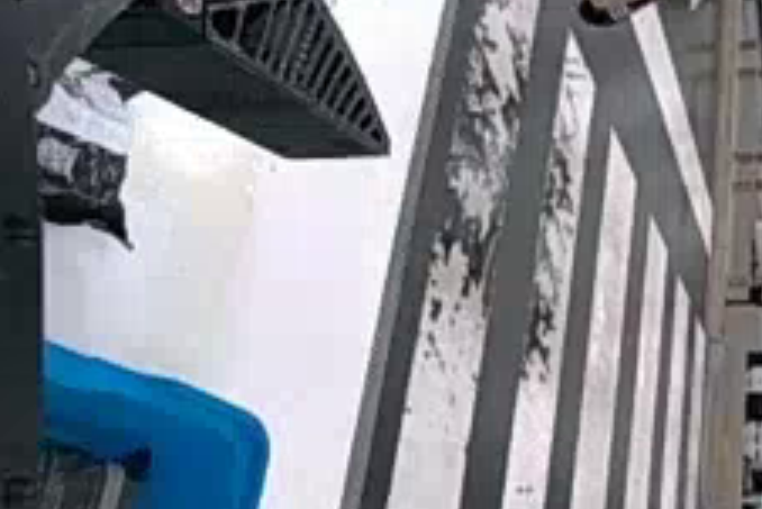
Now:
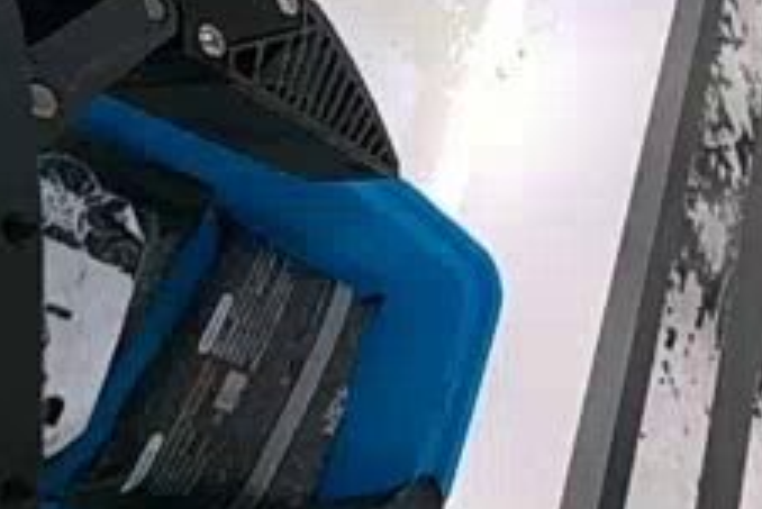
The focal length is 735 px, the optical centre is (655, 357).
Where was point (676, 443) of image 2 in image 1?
[442, 414]
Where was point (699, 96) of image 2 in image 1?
[463, 59]
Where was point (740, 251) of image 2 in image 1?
[505, 217]
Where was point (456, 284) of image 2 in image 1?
[225, 449]
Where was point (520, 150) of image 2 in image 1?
[276, 263]
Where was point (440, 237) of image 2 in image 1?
[207, 417]
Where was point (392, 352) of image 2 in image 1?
out of view
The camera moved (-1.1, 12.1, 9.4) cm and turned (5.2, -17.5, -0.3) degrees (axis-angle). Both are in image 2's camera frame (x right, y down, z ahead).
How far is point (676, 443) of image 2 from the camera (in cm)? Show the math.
Same point in image 1: (442, 414)
Lens distortion: small
Without the rotation = (442, 414) rotated by (-5.2, 17.5, 0.3) degrees = (671, 478)
Parallax in y = 478 - 443 = 35 px
Pixels from centre = 478 - 357 = 121 px
Depth = (focal length · move down - pixels from centre · move ahead) / parallax = (735 · 12.1 - 121 · 9.4) / 35 = (8893.5 - 1137.4) / 35 = 7756.1 / 35 = 221.6 cm
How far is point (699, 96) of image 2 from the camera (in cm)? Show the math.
Same point in image 1: (463, 59)
Lens distortion: small
Without the rotation = (463, 59) rotated by (-5.2, 17.5, 0.3) degrees = (695, 142)
Parallax in y = 142 - 96 = 46 px
Pixels from centre = 142 - 357 = -215 px
Depth = (focal length · move down - pixels from centre · move ahead) / parallax = (735 · 12.1 - (-215) · 9.4) / 46 = (8893.5 - (-2021)) / 46 = 10914.5 / 46 = 237.3 cm
